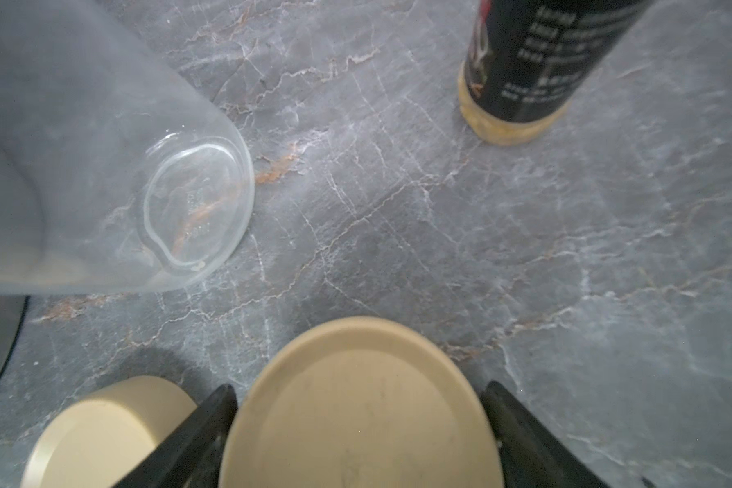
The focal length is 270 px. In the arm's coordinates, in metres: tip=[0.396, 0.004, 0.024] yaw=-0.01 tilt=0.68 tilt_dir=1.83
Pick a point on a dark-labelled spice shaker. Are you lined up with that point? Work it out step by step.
Dark-labelled spice shaker: at (522, 69)
Going straight down, the gripper lands at: (368, 384)
Offset right in the picture ~ 0.050 m
Offset up in the picture ~ 0.090 m
Picture right, in the arm's axes = (cos(yaw), sin(yaw)) = (cos(-0.01), sin(-0.01)) = (1.000, -0.010)
Picture up, in the arm's axes = (-sin(yaw), cos(yaw)) = (0.010, 1.000)
Move = offset right * picture right + offset up * picture up = 0.050 * (1.000, -0.010) + 0.090 * (0.010, 1.000) = (0.051, 0.089) m
Target = tip + move = (0.396, 0.004) + (0.051, 0.089) = (0.447, 0.093) m
Distance to move = sqrt(0.051**2 + 0.089**2) = 0.103 m
Lined up (within 0.02 m)? 0.103 >= 0.02, so no
